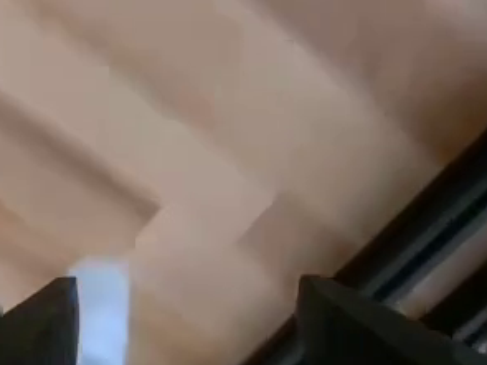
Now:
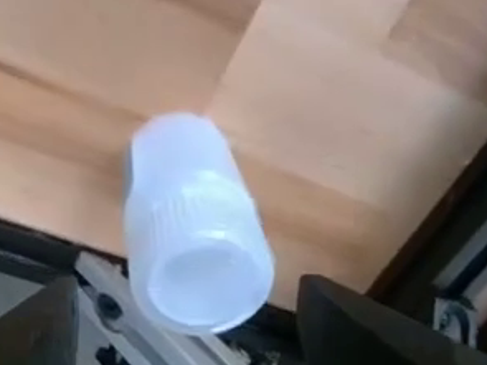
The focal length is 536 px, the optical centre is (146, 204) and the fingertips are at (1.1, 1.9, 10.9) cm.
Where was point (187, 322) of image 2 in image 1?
out of view
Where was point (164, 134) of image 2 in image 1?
[90, 271]
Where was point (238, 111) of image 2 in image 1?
[142, 265]
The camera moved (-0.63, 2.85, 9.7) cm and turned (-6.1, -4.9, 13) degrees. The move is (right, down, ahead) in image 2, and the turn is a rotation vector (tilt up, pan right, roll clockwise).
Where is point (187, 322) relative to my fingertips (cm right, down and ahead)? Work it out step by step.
Same point in image 1: out of view, so can't triangulate
Depth by eye ≈ 12.4 cm
Right of the camera = (x - centre x) × depth / focal length = (187 - 146) × 12.4 / 536 = 0.9 cm
Down from the camera = (y - centre y) × depth / focal length = (322 - 204) × 12.4 / 536 = 2.7 cm
From the fingertips = (right, down, depth) - fingertips = (0.9, 2.7, 12.4) - (1.1, 1.9, 10.9) = (-0.2, 0.8, 1.5) cm
Is that point where the fingertips would close? maybe
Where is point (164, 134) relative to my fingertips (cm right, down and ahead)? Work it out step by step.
Same point in image 1: (90, 271)
Lens distortion: small
Without the rotation = (90, 271) rotated by (6.1, 4.9, -13) degrees = (146, 219)
Shift in y = 219 - 134 = 85 px
Pixels from centre = 219 - 204 = 15 px
Depth = (focal length × move down - pixels from centre × move ahead) / shift = (536 × 2.85 - 15 × 9.7) / 85 = (1527.6 - 145.5) / 85 = 1382.1 / 85 = 16.3 cm
Right of the camera = (x - centre x) × depth / focal length = (164 - 146) × 16.3 / 536 = 0.5 cm
Down from the camera = (y - centre y) × depth / focal length = (134 - 204) × 16.3 / 536 = -2.1 cm
From the fingertips = (right, down, depth) - fingertips = (0.5, -2.1, 16.3) - (1.1, 1.9, 10.9) = (-0.6, -4.0, 5.4) cm
Is that point where the fingertips would close? no
